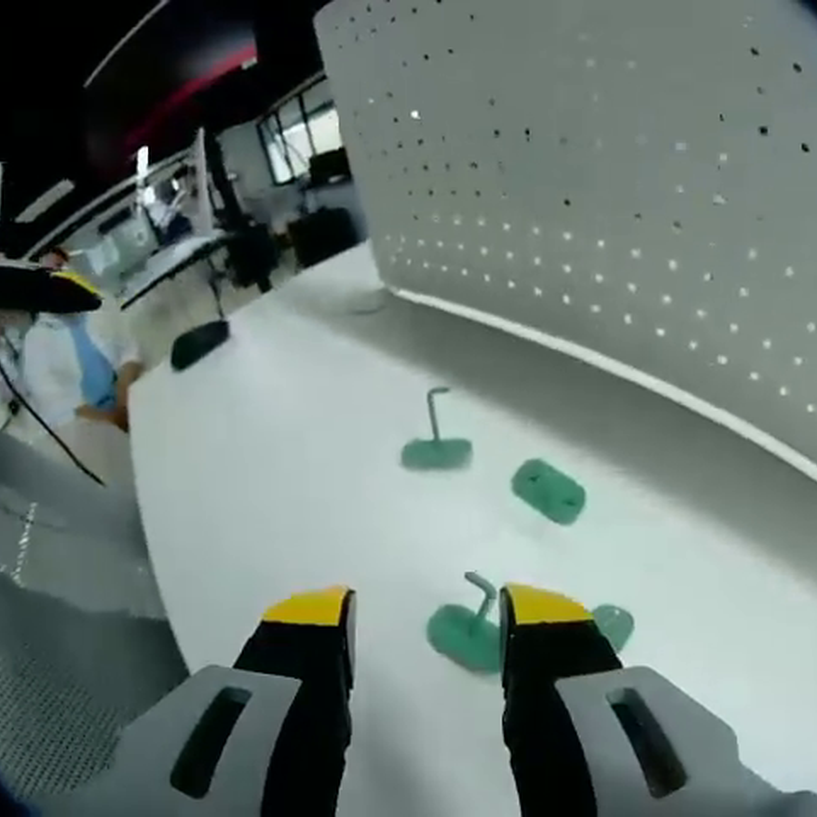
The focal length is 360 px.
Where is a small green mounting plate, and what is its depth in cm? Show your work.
Position in the image: (550, 492)
Edge pixels: (536, 510), (561, 473)
Span in the image = sqrt((561 - 536)^2 + (510 - 473)^2) = 45 px
True span: about 2.5 cm
Depth = focal length * true span / span in the image = 360 * 2.5 / 45 = 20.0 cm
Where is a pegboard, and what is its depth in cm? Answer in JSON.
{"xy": [671, 188], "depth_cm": 13.9}
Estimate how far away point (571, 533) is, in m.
0.177
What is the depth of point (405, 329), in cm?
35.3
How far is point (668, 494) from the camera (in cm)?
17.7
